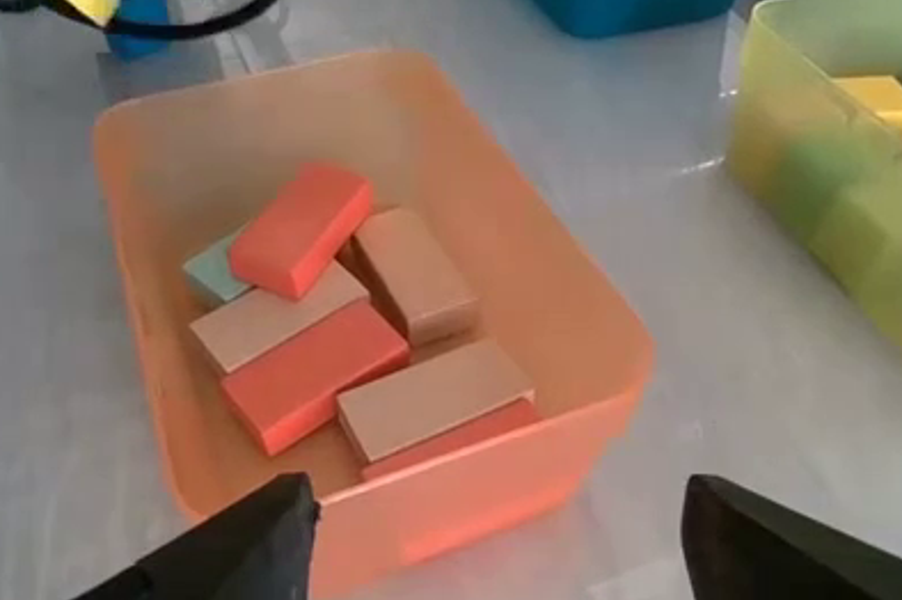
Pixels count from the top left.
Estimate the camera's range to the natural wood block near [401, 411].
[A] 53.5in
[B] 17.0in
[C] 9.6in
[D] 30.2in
C

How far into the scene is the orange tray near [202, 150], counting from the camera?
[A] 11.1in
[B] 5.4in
A

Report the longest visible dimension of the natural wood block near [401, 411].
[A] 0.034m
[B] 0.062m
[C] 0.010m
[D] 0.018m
B

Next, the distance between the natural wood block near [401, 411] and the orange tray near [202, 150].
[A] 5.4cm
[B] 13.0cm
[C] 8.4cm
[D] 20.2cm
B

